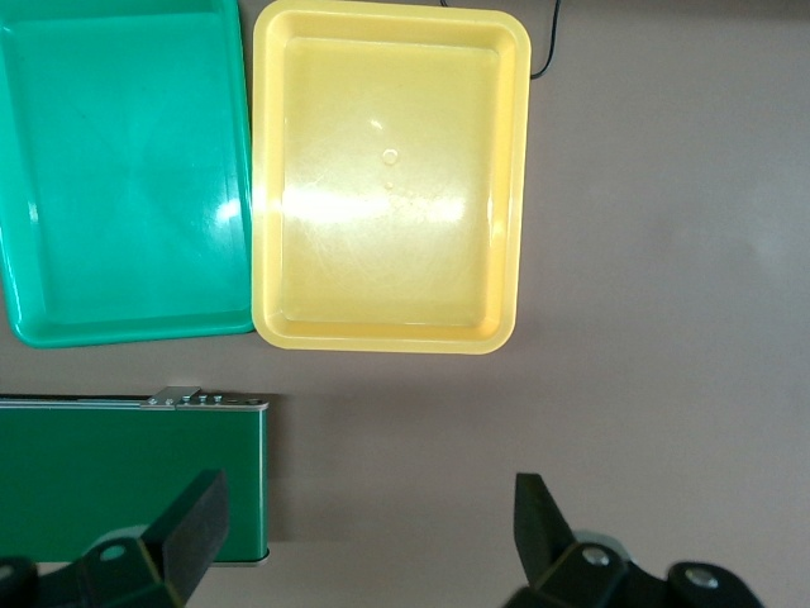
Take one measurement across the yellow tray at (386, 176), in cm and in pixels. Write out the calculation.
Actual size ≈ 26.4 cm
Opposite edges: (254, 172), (523, 181)
Size in the image = √((523 - 254)² + (181 - 172)²) = 269 px
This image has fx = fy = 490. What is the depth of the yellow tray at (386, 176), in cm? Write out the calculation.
Distance from the camera = focal length × actual size / size in the image = 490 × 26.4 / 269 = 48.1 cm
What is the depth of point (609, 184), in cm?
51.7
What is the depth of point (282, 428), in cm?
52.9
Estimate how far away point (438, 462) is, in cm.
54.1
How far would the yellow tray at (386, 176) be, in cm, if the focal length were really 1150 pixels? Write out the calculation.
Distance from the camera = focal length × actual size / size in the image = 1150 × 26.4 / 269 = 112.9 cm
